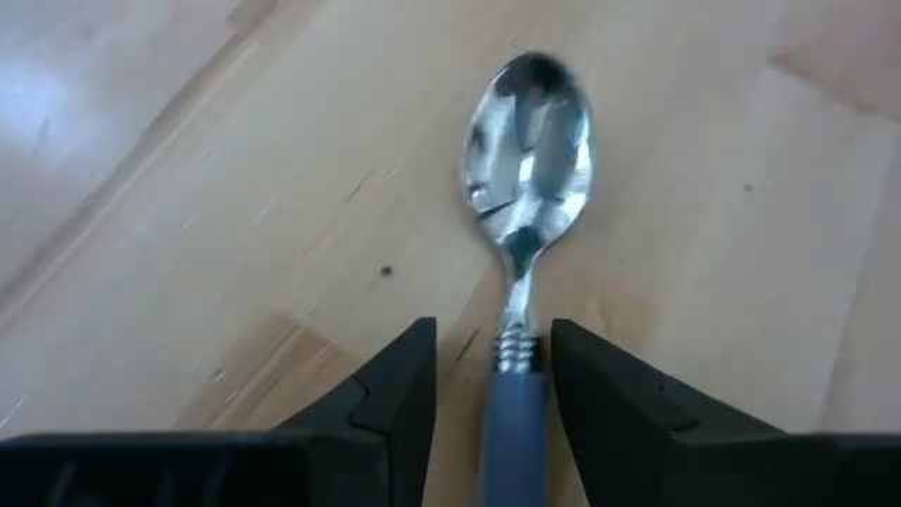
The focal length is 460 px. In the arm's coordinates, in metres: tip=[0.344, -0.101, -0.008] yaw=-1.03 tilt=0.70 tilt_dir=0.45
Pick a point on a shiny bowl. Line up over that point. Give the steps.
Shiny bowl: pixel (528, 141)
Going straight down, the gripper lands at: (496, 337)
Gap right in the picture ≈ 0.007 m
Gap up in the picture ≈ 0.047 m
Picture right, in the arm's axes = (cos(yaw), sin(yaw)) = (cos(-1.03), sin(-1.03)) = (0.515, -0.857)
Picture up, in the arm's axes = (-sin(yaw), cos(yaw)) = (0.857, 0.515)
Move = gap right * picture right + gap up * picture up = 0.007 * (0.515, -0.857) + 0.047 * (0.857, 0.515) = (0.044, 0.018) m
Target = tip + move = (0.344, -0.101) + (0.044, 0.018) = (0.388, -0.083) m
Length of the move = sqrt(0.044^2 + 0.018^2) = 0.048 m
Lined up already (within 0.02 m)? 0.048 >= 0.02, so no
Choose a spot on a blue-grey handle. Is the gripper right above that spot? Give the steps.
Blue-grey handle: pixel (514, 421)
Going straight down, the gripper lands at: (496, 337)
Gap right in the picture ≈ 0.003 m
Gap up in the picture ≈ -0.019 m
Picture right, in the arm's axes = (cos(yaw), sin(yaw)) = (cos(-1.03), sin(-1.03)) = (0.515, -0.857)
Picture up, in the arm's axes = (-sin(yaw), cos(yaw)) = (0.857, 0.515)
Move = gap right * picture right + gap up * picture up = 0.003 * (0.515, -0.857) + (-0.019) * (0.857, 0.515) = (-0.015, -0.012) m
Target = tip + move = (0.344, -0.101) + (-0.015, -0.012) = (0.329, -0.113) m
Length of the move = sqrt((-0.015)^2 + (-0.012)^2) = 0.019 m
Lined up (within 0.02 m)? 0.019 < 0.02, so yes
